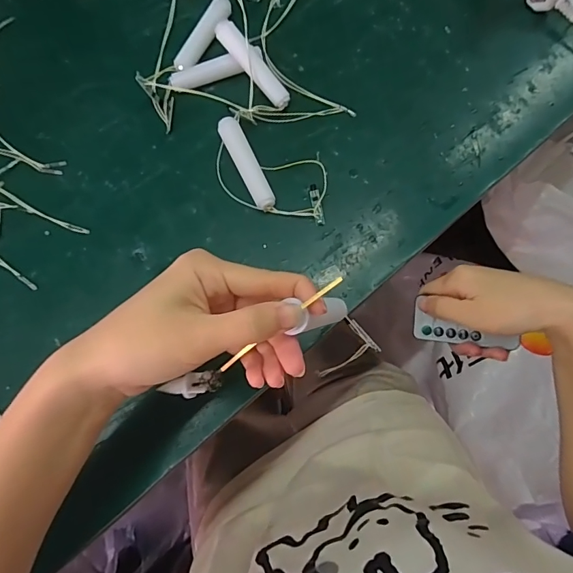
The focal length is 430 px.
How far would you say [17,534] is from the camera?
0.247m

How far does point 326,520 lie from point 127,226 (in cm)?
31.9

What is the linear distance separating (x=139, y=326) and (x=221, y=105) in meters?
0.260

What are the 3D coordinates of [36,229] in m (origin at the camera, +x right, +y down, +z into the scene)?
(-0.214, -0.051, 0.383)

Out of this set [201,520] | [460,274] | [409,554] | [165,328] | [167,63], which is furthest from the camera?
[201,520]

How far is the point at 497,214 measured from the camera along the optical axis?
0.622 m

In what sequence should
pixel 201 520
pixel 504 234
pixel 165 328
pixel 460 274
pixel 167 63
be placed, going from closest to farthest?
pixel 165 328 → pixel 460 274 → pixel 167 63 → pixel 201 520 → pixel 504 234

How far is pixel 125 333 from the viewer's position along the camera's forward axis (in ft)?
0.715

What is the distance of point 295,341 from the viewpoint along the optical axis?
0.793 ft

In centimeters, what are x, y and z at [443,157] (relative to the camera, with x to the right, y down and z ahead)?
(14.7, -12.1, 38.5)

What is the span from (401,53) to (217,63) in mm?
184

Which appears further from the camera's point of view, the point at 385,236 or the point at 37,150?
the point at 37,150

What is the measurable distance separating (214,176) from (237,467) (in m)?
0.407

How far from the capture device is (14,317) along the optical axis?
368 millimetres

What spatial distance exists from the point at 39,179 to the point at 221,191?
0.164m

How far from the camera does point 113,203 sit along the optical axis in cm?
38.7

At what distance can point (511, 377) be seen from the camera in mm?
576

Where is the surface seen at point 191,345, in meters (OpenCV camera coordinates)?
(-0.045, 0.028, 0.216)

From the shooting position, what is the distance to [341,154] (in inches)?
15.27

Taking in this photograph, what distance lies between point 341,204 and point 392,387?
0.311m

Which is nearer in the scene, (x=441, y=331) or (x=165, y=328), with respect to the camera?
(x=165, y=328)

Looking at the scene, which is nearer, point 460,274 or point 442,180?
point 460,274

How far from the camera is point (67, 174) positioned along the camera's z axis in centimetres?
39.6
